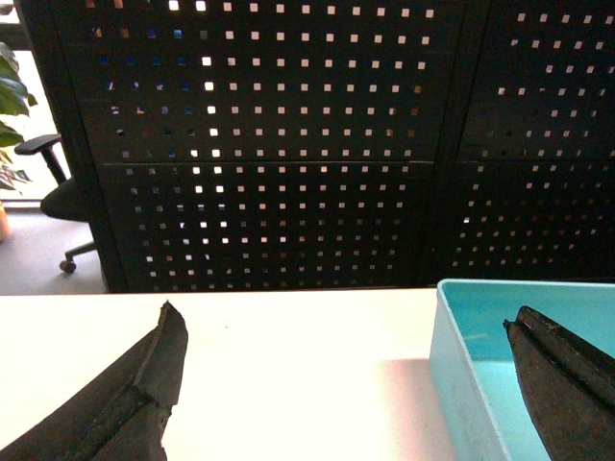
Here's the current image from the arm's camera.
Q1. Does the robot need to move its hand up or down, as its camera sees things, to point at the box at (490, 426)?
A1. down

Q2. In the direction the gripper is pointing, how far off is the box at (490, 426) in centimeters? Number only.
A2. 7

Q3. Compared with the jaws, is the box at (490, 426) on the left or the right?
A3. right

